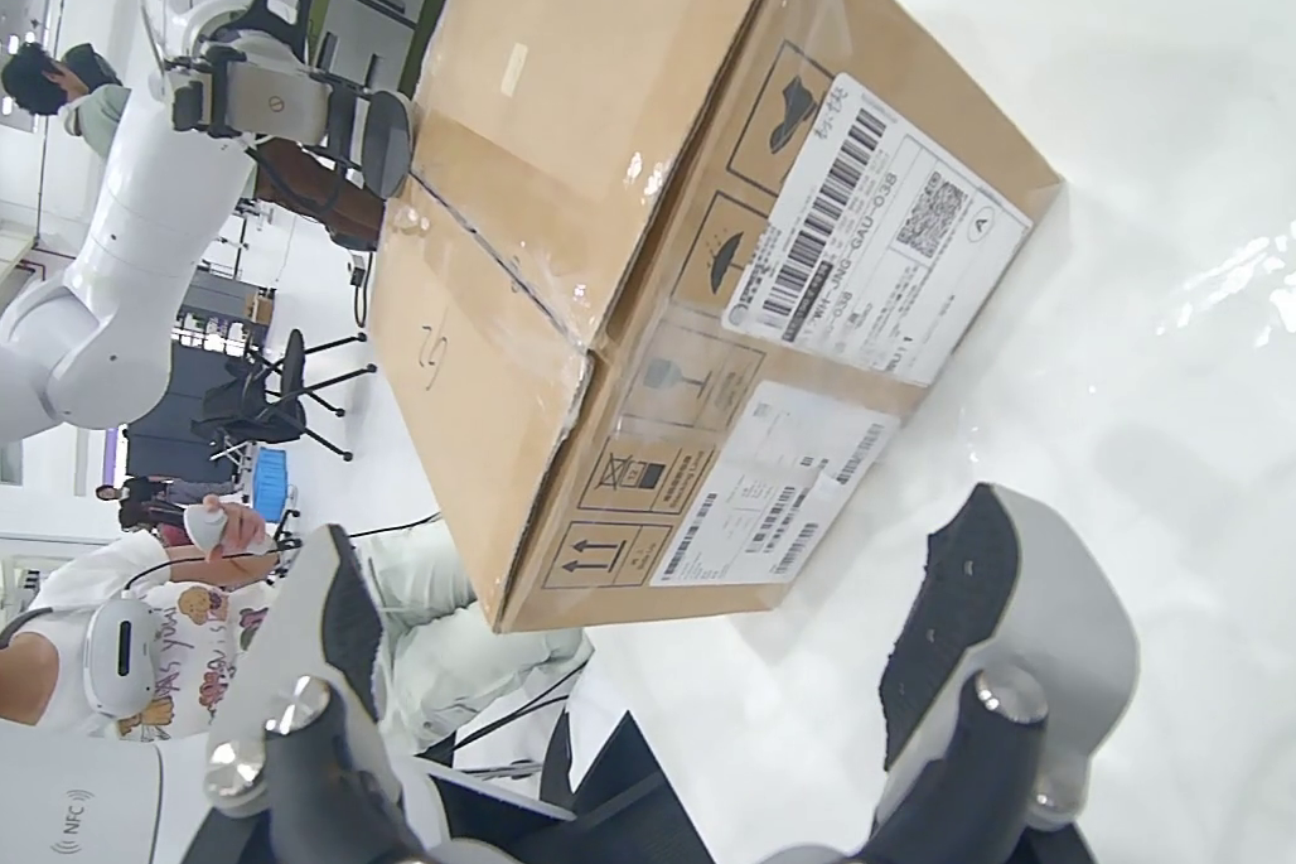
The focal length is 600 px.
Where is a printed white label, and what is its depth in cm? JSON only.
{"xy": [881, 247], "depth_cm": 20.3}
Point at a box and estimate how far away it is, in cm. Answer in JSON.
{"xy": [709, 211], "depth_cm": 16.8}
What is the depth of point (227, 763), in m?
0.076
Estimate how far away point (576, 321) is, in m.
0.191
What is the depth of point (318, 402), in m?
3.404
